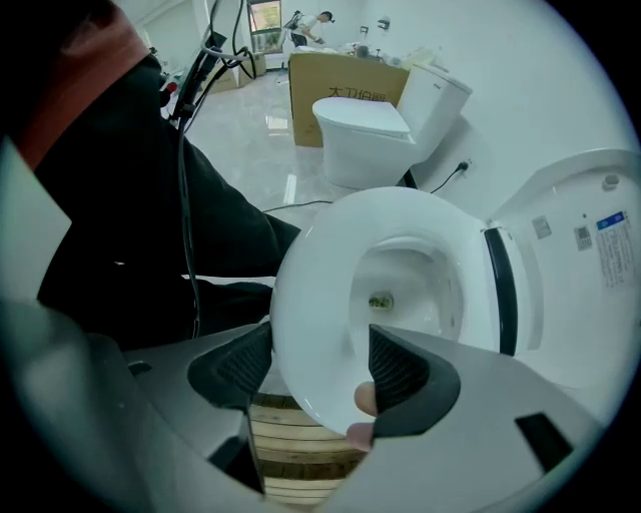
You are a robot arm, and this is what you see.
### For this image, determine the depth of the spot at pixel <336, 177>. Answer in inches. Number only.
33.0

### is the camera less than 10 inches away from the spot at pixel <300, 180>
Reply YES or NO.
NO

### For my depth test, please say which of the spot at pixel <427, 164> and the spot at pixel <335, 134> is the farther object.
spot at pixel <427, 164>

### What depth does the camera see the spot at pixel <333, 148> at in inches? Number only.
25.7

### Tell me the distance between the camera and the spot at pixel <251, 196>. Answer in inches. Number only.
32.8

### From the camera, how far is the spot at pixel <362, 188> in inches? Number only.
34.7

